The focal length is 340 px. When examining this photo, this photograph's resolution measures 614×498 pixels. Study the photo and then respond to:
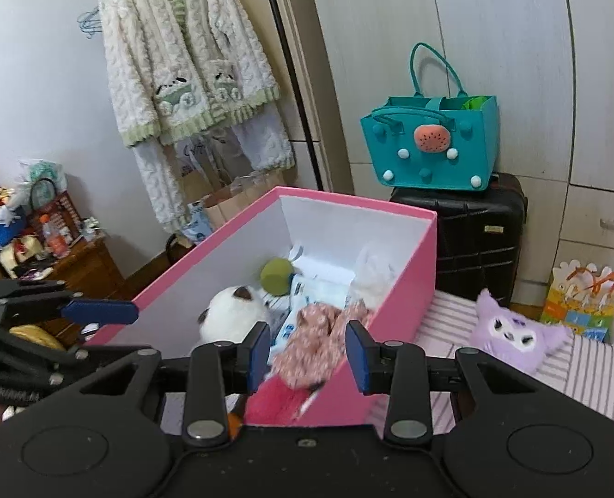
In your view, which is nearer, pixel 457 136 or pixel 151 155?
pixel 457 136

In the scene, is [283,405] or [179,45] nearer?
[283,405]

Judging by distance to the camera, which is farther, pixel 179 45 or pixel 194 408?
pixel 179 45

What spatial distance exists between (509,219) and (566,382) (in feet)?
1.834

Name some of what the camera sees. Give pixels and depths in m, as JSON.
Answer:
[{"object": "pink box", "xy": [407, 297], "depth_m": 0.278}, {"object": "striped cloth", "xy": [587, 394], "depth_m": 0.217}]

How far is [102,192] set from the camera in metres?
1.383

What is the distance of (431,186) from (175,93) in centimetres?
77.6

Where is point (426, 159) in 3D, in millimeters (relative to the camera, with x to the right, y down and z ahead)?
(282, -213, 762)

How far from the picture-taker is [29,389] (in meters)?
0.111

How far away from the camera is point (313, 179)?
1.400 meters

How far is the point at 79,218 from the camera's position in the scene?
1208mm

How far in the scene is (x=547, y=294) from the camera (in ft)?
2.907

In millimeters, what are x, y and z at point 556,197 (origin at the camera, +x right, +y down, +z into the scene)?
(705, -147, 784)

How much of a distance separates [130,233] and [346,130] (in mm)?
1148

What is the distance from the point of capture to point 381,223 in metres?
0.352

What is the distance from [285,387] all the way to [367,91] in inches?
35.52

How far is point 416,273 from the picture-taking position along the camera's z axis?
28.3 centimetres

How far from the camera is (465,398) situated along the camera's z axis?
2.74 inches
